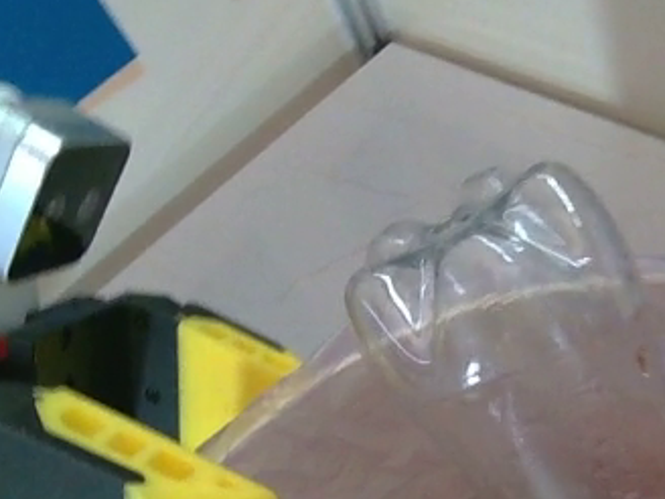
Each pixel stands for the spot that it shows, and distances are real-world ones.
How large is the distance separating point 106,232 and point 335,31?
0.33m

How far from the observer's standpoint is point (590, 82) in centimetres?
70.6

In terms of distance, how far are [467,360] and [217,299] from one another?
0.58 metres

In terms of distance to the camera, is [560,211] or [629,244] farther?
[629,244]

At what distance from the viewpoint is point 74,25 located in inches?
29.69

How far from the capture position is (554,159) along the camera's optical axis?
682 millimetres

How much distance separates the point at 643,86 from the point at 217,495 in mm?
582

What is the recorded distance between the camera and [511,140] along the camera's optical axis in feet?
2.35

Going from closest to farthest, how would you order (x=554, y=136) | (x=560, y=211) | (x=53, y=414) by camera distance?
(x=560, y=211) → (x=53, y=414) → (x=554, y=136)

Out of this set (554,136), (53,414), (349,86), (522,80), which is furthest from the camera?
(349,86)

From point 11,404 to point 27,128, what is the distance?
67 mm

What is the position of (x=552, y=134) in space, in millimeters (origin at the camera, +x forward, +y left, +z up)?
(704, -195, 101)

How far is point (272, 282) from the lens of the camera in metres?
0.71

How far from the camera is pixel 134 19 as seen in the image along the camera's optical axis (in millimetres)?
784

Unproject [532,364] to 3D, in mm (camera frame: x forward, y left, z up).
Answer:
(164, -42, -24)

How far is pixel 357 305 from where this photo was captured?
0.565ft

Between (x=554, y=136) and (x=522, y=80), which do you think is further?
(x=522, y=80)

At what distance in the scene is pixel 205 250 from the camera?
0.78 meters

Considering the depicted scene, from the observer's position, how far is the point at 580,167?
663mm

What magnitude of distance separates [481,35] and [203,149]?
0.31 metres

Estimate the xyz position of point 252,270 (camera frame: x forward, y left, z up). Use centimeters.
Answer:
(73.4, 7.1, -2.0)

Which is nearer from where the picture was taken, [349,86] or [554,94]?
[554,94]
